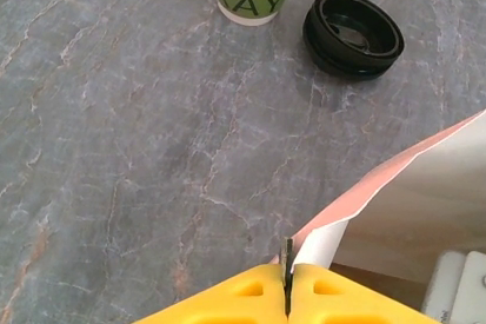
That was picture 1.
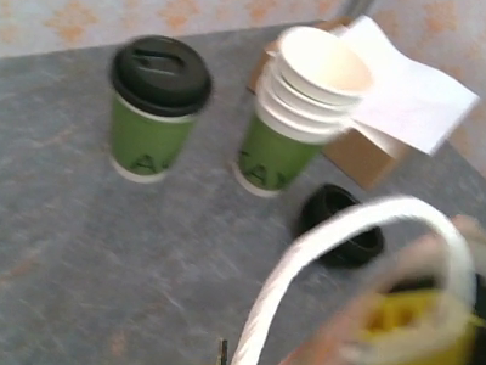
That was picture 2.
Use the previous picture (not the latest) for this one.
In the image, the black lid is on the right.
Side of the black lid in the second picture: left.
